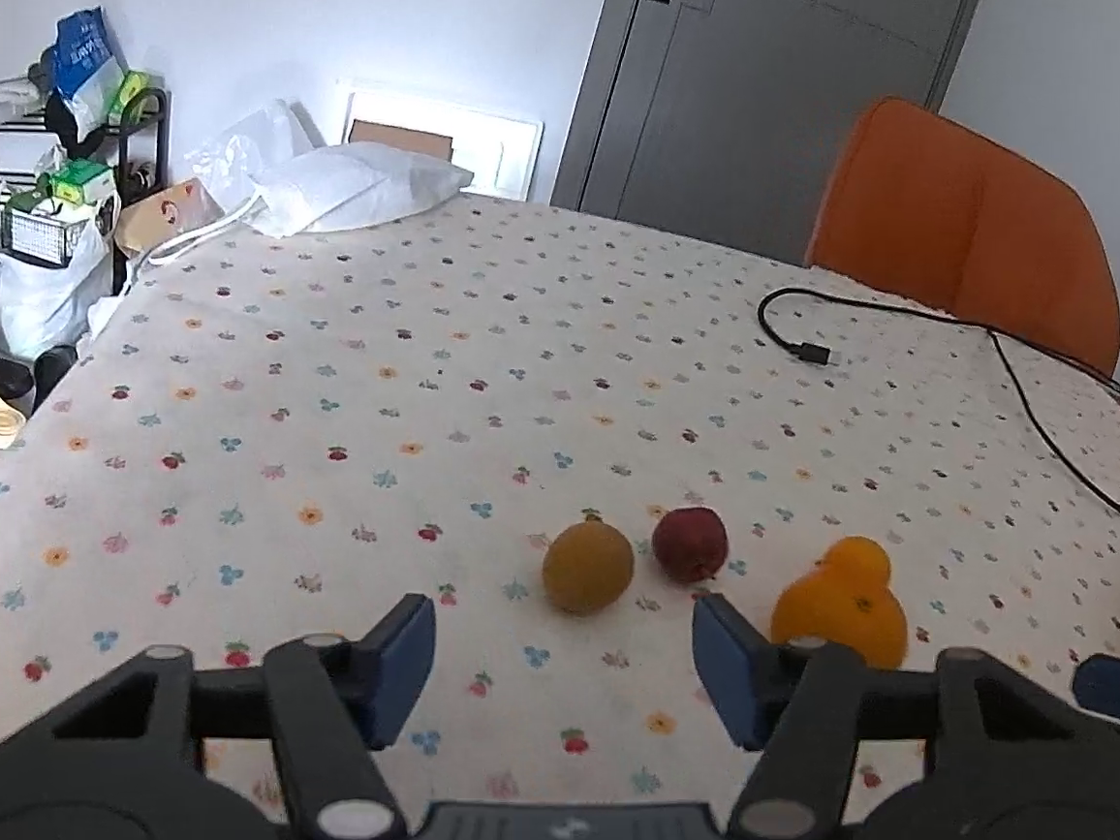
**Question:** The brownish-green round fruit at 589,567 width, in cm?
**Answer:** Roughly 2.8 centimetres.

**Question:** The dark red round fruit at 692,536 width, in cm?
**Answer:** Roughly 2.4 centimetres.

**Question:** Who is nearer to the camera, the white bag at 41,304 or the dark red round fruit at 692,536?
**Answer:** The dark red round fruit.

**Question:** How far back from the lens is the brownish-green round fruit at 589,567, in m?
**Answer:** Roughly 0.201 metres.

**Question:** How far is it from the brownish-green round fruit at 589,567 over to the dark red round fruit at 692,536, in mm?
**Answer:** Roughly 38 millimetres.

